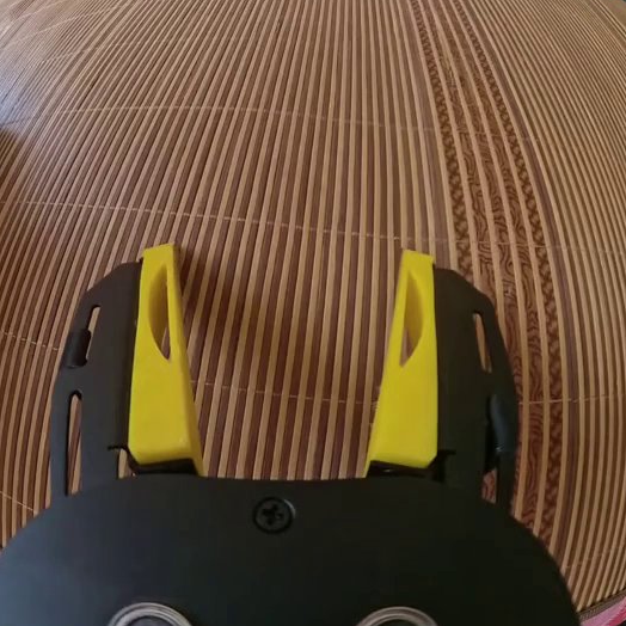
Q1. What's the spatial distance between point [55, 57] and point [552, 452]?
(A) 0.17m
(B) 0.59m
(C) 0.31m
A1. (B) 0.59m

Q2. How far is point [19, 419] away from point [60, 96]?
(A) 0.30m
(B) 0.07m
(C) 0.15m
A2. (A) 0.30m

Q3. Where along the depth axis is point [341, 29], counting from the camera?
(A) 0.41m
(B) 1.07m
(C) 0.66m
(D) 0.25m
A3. (D) 0.25m

